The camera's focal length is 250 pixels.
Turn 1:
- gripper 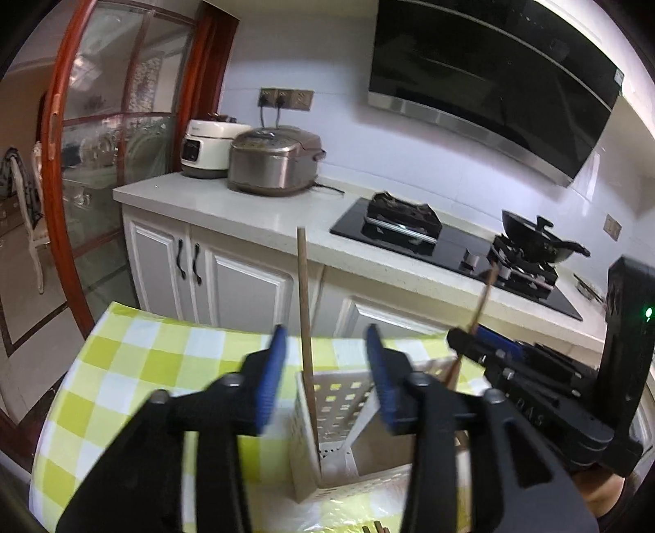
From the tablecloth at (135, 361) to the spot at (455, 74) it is 105.3 cm.
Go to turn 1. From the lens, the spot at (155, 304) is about 81.1 cm away.
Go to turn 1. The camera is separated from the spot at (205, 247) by 60.7 cm.
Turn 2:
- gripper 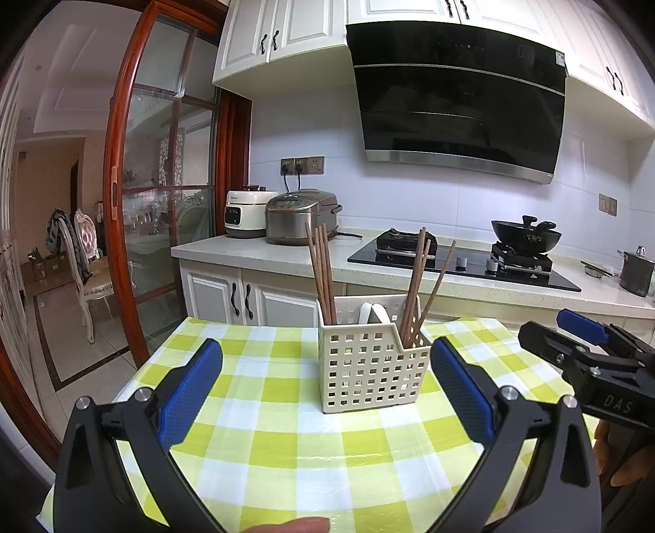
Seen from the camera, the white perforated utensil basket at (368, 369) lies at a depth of 28.9 cm.
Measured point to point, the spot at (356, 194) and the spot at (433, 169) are 39.8 cm apart.
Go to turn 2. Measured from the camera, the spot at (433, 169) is 103.5 cm away.
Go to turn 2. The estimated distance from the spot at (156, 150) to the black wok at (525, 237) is 155.6 cm.
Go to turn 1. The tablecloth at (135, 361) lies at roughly 26.2 cm from the camera.
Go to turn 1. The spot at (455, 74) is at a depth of 55.0 cm.
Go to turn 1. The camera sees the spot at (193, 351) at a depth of 31.3 cm.
